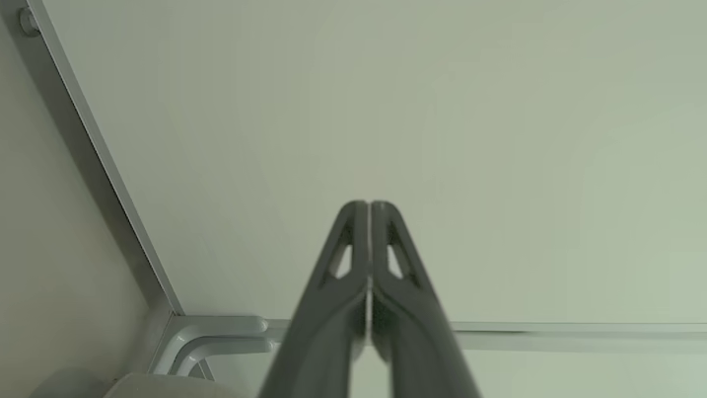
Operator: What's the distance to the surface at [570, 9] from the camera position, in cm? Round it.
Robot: 51 cm or so.
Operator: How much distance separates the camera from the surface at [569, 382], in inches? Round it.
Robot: Somewhere near 36 in.
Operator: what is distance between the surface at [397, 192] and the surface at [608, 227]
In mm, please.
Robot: Best guess: 313 mm.
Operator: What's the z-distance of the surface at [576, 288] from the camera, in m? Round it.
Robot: I'd say 0.78 m.
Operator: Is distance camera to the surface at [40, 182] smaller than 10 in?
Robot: Nope.
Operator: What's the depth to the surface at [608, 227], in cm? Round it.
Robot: Its depth is about 69 cm.
